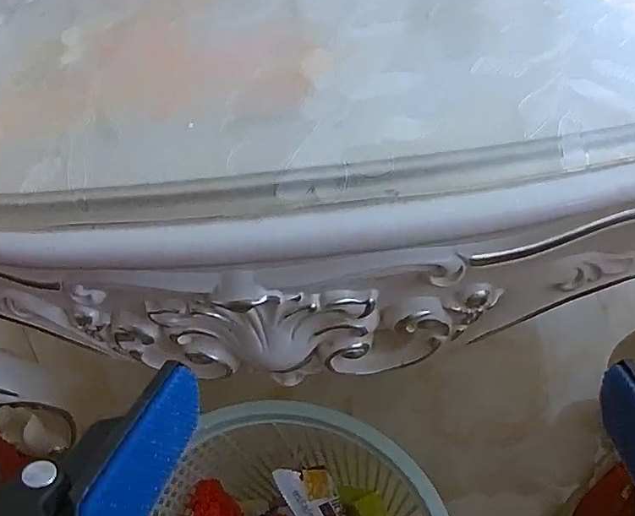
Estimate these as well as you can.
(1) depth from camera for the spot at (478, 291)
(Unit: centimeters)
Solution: 27.1
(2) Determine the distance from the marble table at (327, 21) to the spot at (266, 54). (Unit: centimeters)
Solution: 3.6
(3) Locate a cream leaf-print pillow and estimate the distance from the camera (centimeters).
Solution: not visible
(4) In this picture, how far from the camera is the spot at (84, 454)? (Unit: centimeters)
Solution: 8.0
